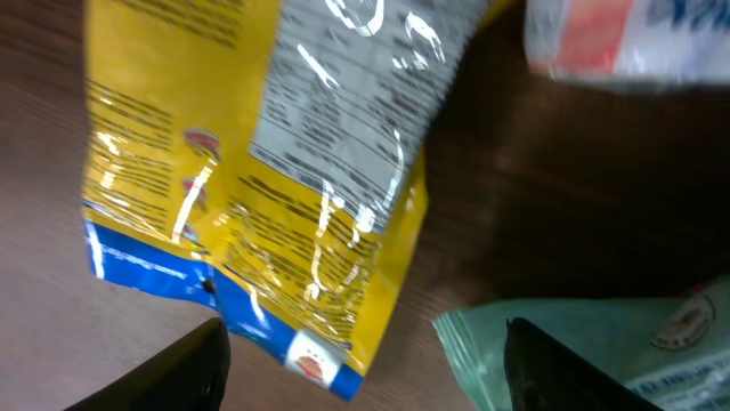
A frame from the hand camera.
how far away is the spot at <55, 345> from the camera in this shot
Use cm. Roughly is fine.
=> Close to 21 cm.
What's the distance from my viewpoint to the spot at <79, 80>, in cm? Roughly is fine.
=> Roughly 15 cm.
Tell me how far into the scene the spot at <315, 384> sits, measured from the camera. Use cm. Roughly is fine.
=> Close to 15 cm.
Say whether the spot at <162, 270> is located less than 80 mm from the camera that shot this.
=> no
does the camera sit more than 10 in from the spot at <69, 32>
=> no
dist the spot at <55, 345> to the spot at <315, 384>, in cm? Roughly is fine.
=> 16 cm or so.
